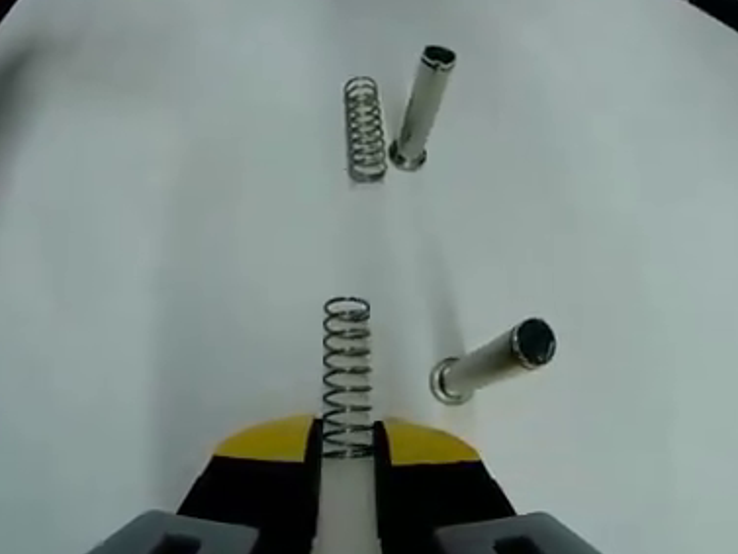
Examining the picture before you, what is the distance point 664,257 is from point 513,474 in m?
0.14

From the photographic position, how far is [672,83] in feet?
0.88

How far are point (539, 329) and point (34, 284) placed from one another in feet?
0.59

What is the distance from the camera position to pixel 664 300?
0.17m

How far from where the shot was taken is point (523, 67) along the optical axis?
0.22m

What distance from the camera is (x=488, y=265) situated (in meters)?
0.16

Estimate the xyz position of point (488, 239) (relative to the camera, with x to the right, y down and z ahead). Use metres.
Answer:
(0.050, -0.015, 0.168)

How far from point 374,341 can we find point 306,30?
180mm

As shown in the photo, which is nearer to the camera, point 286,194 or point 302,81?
point 286,194

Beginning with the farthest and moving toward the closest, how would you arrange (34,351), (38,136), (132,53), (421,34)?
(421,34) → (132,53) → (38,136) → (34,351)

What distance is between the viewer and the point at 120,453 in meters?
0.11

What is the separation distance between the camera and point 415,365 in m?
0.14

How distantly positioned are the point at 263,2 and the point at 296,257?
18.2 cm

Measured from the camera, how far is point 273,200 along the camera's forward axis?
16.0cm

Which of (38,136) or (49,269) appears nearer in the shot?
(49,269)

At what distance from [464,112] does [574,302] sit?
4.24 inches

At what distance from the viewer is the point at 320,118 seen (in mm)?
180

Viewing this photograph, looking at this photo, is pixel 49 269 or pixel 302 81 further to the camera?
pixel 302 81

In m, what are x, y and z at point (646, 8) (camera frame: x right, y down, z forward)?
(0.353, -0.315, 0.343)

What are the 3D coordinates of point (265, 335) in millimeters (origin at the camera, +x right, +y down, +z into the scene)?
(-35, 21, 139)

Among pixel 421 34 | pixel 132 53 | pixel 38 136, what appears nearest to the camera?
pixel 38 136

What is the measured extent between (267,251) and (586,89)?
0.751 ft

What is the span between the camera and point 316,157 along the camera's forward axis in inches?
6.74
